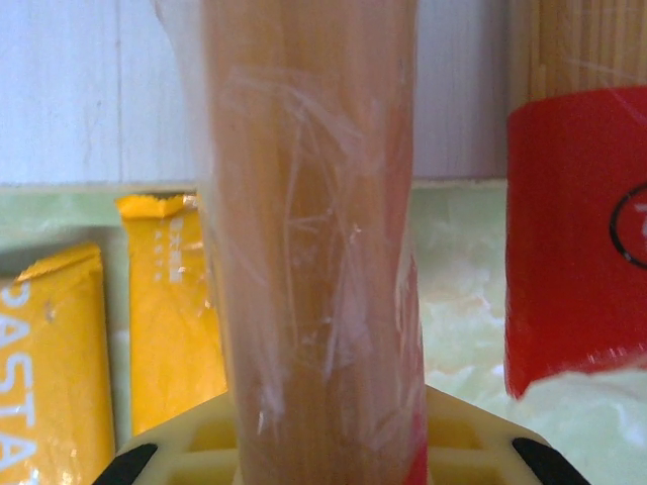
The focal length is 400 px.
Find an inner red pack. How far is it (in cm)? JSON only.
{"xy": [578, 146], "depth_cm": 9.4}
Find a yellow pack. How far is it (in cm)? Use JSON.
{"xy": [57, 434], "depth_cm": 15.2}
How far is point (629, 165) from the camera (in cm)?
8.9
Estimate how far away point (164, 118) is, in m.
0.114
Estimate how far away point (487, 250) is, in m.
0.187
